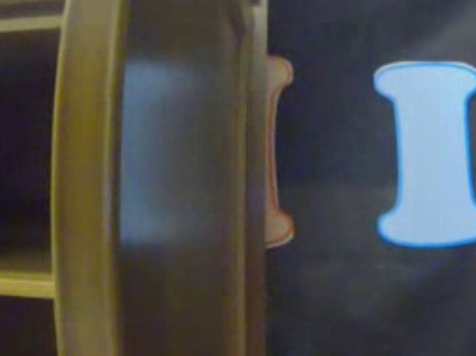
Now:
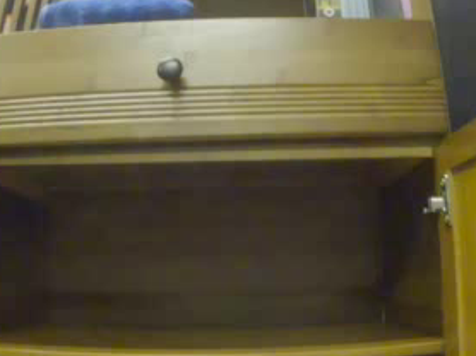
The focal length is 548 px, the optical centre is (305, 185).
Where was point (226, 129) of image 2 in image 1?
out of view
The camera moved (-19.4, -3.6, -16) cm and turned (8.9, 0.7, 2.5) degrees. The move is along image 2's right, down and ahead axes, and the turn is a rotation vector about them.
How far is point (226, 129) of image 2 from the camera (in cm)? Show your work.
Match in image 1: out of view, so can't triangulate
Estimated depth ≈ 52.0 cm
